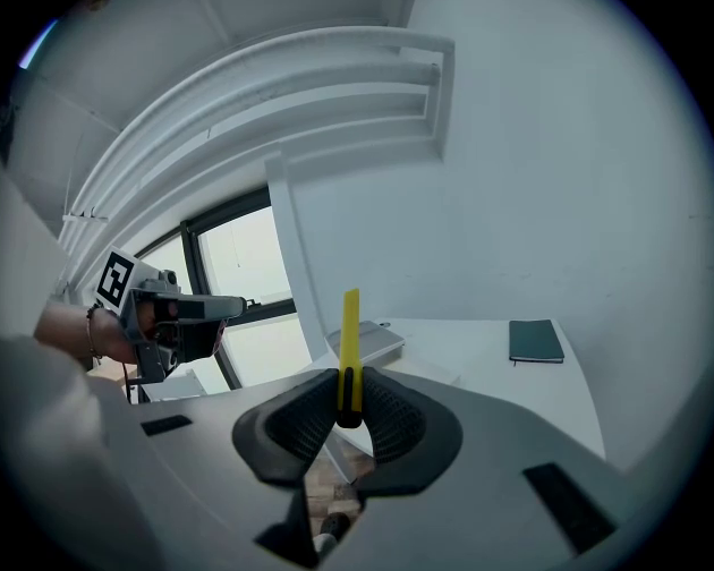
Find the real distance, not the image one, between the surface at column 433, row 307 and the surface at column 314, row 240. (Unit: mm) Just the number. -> 781
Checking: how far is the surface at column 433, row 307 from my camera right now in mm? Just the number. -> 967
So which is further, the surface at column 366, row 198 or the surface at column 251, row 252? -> surface at column 251, row 252
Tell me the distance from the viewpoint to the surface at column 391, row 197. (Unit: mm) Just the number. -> 878
